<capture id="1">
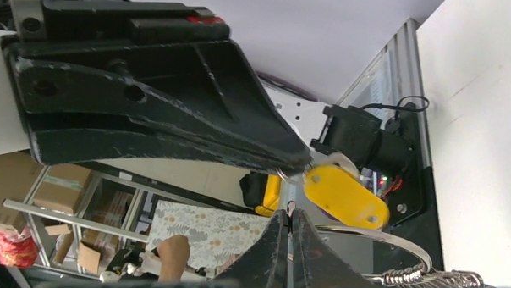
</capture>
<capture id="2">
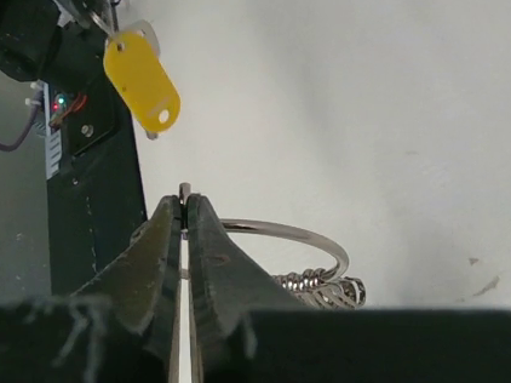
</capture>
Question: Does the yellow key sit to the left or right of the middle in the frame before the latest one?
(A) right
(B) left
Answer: A

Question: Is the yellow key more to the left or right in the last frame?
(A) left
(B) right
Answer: A

